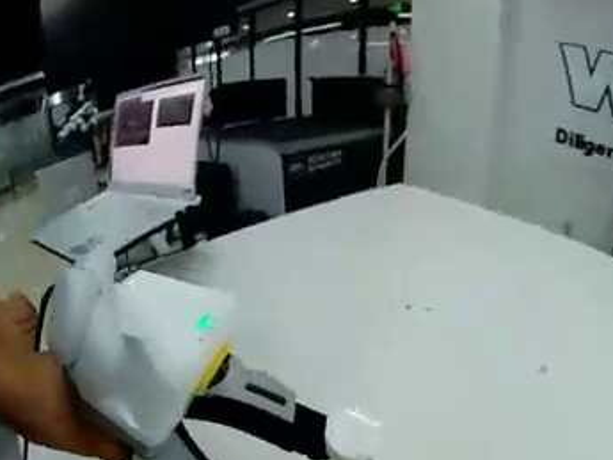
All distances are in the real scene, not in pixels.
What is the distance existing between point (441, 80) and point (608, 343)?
7.986 ft

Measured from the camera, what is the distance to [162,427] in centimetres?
12.4

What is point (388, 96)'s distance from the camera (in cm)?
262.2

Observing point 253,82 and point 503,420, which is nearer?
point 503,420

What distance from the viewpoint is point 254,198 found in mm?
2680

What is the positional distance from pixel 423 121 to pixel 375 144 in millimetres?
409

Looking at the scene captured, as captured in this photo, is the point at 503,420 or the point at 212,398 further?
the point at 503,420

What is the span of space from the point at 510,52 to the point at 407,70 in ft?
2.559

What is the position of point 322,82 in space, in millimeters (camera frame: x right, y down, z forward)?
(124, -1459, 3492)

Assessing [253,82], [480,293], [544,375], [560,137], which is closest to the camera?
[544,375]

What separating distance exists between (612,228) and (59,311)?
2869 mm

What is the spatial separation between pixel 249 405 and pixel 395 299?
1.447 ft

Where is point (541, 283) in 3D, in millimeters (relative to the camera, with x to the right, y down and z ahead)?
(464, 87, 639)

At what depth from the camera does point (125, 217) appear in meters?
0.677

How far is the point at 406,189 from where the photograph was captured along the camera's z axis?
125.2 centimetres

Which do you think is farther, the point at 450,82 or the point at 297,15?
the point at 297,15

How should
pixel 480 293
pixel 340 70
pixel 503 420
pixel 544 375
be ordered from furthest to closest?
pixel 340 70 → pixel 480 293 → pixel 544 375 → pixel 503 420

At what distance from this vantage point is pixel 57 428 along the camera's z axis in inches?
5.51

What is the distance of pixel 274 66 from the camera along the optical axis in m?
4.556

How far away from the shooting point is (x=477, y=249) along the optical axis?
0.782m

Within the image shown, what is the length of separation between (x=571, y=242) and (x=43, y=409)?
43.65 inches

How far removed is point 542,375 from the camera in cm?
40.8

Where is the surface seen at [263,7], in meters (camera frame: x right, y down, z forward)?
(-0.637, -3.056, 4.449)
